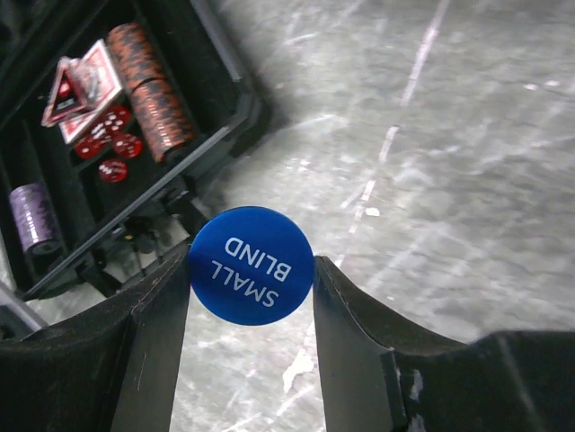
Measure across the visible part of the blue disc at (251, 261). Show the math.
Real size ≈ 4.7 cm
Endpoints: (251, 206), (251, 325)
Size in the image = 325 - 206 = 119 px
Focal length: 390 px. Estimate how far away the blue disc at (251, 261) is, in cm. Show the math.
Distance = focal length × real size / size in the image = 390 × 4.7 / 119 = 15.4 cm
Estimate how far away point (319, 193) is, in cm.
29.6
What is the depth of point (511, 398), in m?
0.032
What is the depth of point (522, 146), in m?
0.236
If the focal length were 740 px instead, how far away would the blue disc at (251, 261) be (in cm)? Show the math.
Distance = focal length × real size / size in the image = 740 × 4.7 / 119 = 29.2 cm
